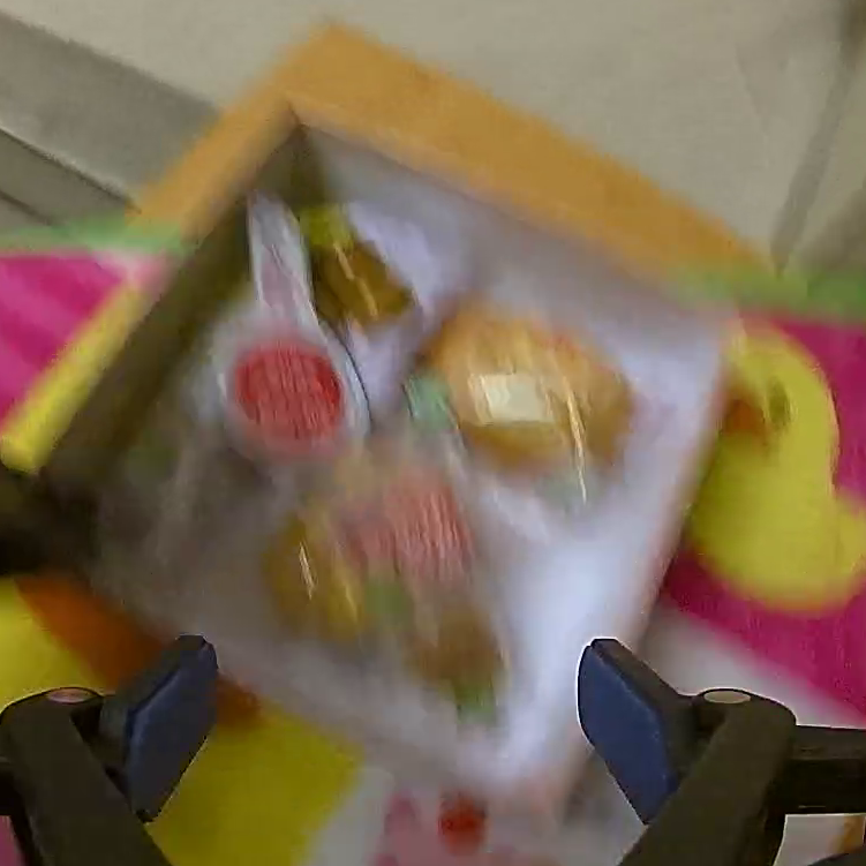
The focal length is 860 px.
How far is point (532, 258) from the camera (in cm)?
33.8
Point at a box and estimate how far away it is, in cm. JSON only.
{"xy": [682, 411], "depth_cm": 34.0}
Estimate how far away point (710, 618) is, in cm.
34.1
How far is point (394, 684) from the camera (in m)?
0.30
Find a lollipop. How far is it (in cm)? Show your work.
Pixel: (288, 389)
Edge pixels: (212, 360), (319, 317)
Size in the image = sqrt((319 - 212)^2 + (360 - 317)^2) = 115 px
Real size: about 4.4 cm
Distance = focal length * real size / size in the image = 860 * 4.4 / 115 = 32.9 cm
